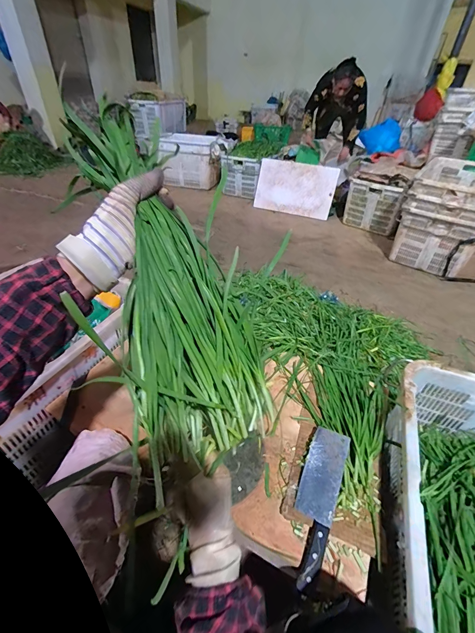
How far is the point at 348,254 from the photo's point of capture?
5.813ft

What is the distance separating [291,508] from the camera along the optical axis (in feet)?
1.71

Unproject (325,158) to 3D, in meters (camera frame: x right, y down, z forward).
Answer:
(0.702, -1.259, 2.293)

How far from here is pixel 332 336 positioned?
1000 millimetres

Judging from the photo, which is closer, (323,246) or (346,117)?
(323,246)

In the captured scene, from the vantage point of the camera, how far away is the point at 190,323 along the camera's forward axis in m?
0.34

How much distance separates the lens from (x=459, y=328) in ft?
4.16

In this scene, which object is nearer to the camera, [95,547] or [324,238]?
[95,547]

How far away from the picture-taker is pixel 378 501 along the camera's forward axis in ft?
1.73

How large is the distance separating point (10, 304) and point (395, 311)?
1446 mm

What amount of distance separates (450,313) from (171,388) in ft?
4.84

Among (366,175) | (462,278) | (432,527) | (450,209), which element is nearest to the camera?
(432,527)

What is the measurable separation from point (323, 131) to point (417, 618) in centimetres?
287.8

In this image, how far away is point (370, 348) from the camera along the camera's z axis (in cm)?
106.4

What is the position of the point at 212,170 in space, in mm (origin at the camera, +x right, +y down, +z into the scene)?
(-218, -1265, 2482)

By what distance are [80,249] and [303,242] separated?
5.542ft

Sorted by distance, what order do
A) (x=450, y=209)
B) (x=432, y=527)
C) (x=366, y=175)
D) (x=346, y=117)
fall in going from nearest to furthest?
(x=432, y=527) < (x=450, y=209) < (x=366, y=175) < (x=346, y=117)

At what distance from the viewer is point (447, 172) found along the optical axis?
170.8 cm

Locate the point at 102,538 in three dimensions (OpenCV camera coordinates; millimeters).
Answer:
(-209, 343, 444)

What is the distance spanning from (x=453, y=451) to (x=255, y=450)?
469 mm

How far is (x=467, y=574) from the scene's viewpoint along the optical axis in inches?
17.02

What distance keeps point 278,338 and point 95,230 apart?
603 millimetres

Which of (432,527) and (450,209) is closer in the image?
(432,527)
